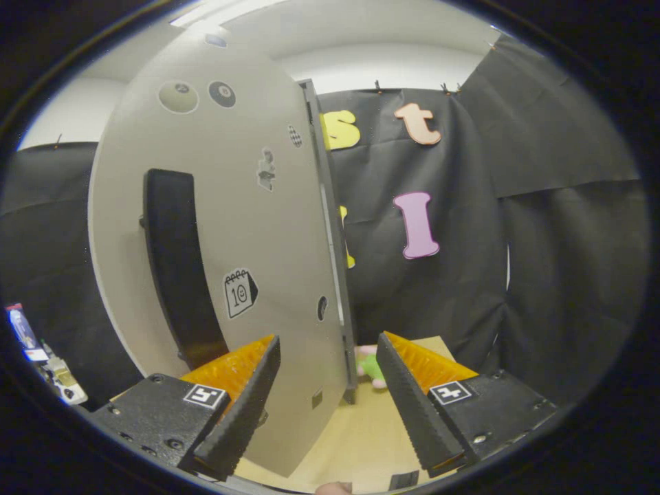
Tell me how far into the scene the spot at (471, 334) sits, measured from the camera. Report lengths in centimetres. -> Roughly 84.3 cm from the viewpoint.
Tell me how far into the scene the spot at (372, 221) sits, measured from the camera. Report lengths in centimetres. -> Roughly 92.7 cm from the viewpoint.
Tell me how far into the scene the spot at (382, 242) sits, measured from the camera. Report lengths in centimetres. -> Roughly 93.1 cm from the viewpoint.
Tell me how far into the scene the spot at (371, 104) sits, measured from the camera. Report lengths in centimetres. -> Roughly 83.1 cm from the viewpoint.
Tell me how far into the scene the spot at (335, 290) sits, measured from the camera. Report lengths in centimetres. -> Roughly 43.4 cm from the viewpoint.
